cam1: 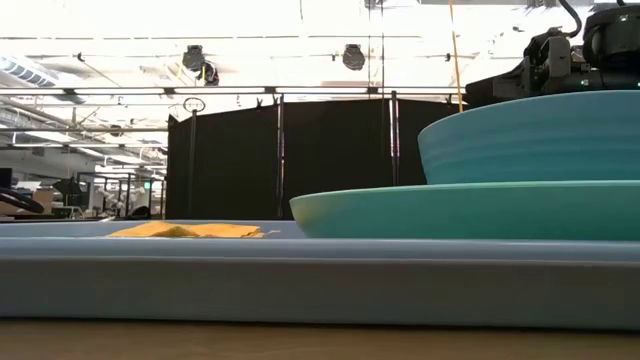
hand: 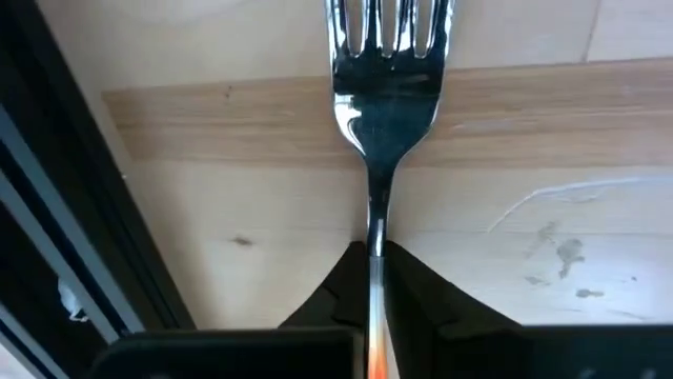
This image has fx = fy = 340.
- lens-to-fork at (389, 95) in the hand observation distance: 0.07 m
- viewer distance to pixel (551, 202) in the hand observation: 0.08 m
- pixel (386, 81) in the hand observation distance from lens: 0.07 m
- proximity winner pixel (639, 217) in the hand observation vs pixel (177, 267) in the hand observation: Pixel (639, 217) in the hand observation
